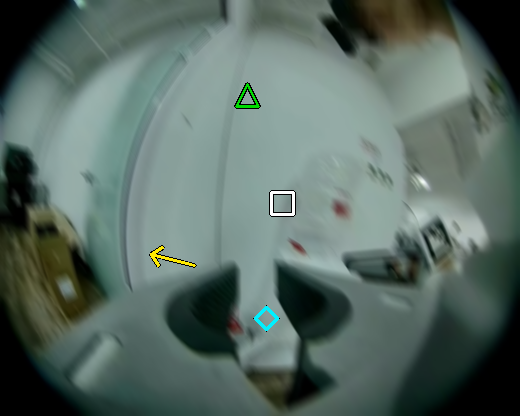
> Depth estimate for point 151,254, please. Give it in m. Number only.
0.453
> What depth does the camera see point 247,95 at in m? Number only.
0.619
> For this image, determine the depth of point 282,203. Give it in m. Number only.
0.666
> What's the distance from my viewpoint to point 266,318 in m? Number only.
0.539
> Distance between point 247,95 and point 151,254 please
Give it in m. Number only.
1.046
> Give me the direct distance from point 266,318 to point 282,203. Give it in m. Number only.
0.660
